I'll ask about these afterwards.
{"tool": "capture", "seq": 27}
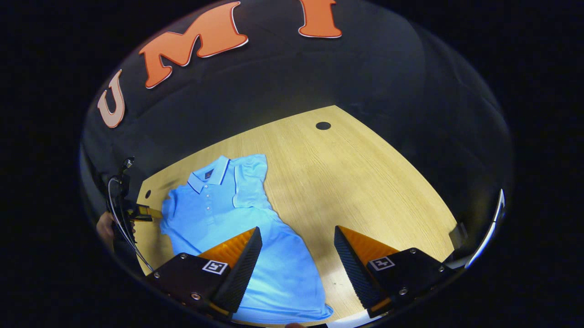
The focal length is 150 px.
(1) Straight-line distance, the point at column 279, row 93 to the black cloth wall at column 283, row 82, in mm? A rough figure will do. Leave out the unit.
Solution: 48
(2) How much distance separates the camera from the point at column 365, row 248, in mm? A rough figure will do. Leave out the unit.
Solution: 87
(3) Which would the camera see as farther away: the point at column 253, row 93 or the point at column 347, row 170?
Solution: point at column 253, row 93
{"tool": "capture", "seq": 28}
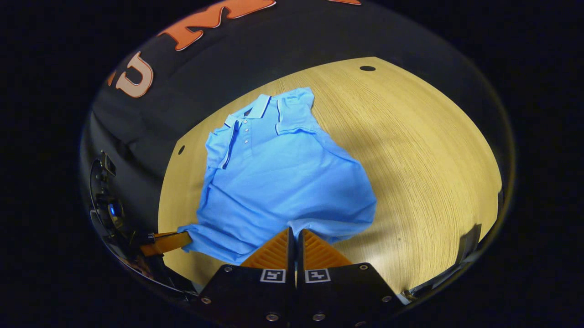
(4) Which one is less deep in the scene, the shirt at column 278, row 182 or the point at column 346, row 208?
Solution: point at column 346, row 208
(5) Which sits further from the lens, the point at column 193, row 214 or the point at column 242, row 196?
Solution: point at column 193, row 214
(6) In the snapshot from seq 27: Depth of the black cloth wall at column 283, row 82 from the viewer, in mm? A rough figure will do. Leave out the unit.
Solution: 401
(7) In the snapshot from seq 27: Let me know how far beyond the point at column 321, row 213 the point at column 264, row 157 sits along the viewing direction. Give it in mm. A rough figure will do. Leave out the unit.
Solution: 133
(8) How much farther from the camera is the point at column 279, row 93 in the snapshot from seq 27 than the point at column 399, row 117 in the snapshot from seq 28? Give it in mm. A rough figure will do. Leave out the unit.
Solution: 233
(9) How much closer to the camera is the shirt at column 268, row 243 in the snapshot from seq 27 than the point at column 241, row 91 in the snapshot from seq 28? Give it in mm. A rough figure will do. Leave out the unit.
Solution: 236
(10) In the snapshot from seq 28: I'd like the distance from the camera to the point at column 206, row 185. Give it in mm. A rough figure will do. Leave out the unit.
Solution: 284
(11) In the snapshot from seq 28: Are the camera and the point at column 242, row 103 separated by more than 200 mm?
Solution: Yes
